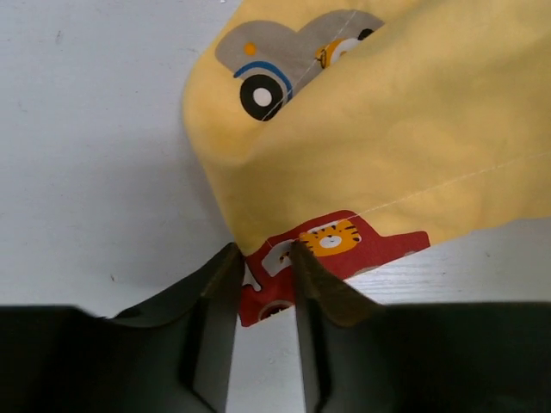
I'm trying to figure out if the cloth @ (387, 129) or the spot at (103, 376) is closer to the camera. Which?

The spot at (103, 376)

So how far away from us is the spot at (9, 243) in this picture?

Around 14.2 cm

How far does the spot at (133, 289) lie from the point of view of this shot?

Around 14.9 cm

